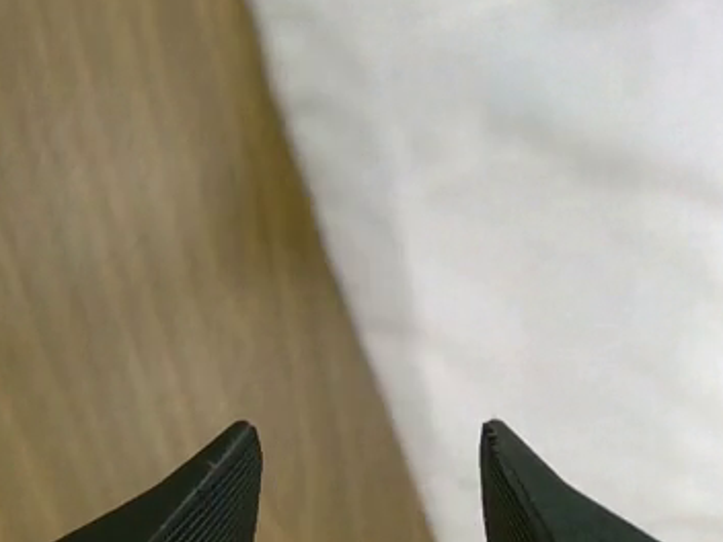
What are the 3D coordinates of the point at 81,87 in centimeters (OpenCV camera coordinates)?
(-5.8, -3.8, 17.4)

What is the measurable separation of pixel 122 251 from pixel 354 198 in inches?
2.13

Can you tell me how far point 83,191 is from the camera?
18.1 cm

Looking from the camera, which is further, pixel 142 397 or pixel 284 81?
pixel 142 397

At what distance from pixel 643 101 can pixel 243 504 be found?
0.126m

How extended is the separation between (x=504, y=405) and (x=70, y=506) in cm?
11.5

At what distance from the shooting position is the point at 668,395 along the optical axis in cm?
21.0

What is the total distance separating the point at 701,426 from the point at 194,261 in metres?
0.141

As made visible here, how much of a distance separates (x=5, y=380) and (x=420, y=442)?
0.338 feet

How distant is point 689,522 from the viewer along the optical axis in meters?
0.225

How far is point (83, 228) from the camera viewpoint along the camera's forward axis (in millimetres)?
184

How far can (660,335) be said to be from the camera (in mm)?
204

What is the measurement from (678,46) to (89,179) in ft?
0.438

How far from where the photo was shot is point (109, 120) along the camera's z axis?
177 millimetres

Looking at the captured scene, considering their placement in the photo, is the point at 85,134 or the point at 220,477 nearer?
the point at 220,477

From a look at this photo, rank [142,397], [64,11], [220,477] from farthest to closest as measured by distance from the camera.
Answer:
[142,397] → [64,11] → [220,477]

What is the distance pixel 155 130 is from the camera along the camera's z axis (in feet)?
0.585

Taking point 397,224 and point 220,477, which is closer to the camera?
point 220,477

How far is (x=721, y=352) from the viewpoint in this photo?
20.7 centimetres

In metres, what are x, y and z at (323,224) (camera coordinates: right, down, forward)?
(-0.009, -0.010, 0.187)

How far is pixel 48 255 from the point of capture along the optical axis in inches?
7.28

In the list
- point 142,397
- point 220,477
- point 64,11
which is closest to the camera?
point 220,477

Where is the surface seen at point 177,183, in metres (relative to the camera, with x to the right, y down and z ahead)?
(-0.041, -0.019, 0.182)
